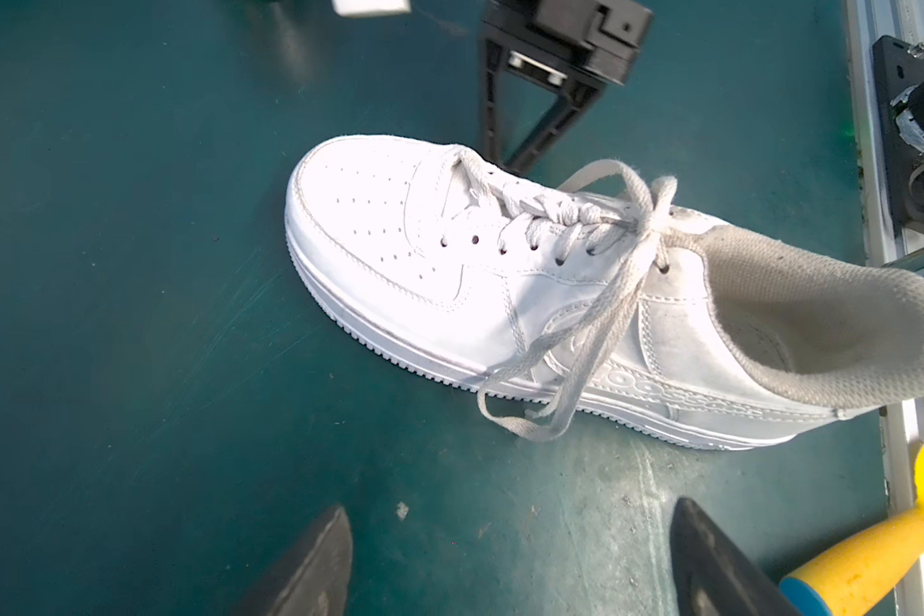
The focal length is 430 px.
shift to point the fingers at the shoe - 43 mm right; 9 mm up.
the shoe distance along gripper axis - 69 mm.
